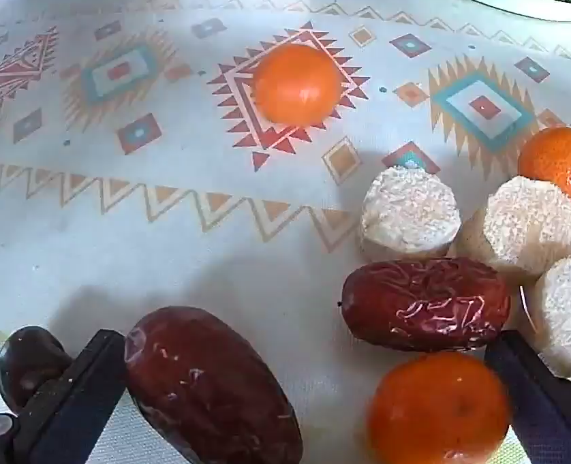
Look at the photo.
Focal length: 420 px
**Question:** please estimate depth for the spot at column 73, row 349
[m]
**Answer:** approx. 0.117m

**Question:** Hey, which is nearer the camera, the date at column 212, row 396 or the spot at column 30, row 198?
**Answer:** the date at column 212, row 396

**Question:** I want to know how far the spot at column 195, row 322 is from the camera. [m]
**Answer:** approx. 0.094m

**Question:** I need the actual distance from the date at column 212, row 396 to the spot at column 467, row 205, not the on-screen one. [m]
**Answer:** approx. 0.108m

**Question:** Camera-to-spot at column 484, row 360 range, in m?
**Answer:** approx. 0.096m

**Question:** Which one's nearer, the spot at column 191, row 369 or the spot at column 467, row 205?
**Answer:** the spot at column 191, row 369

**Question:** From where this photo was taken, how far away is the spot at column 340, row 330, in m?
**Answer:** approx. 0.119m

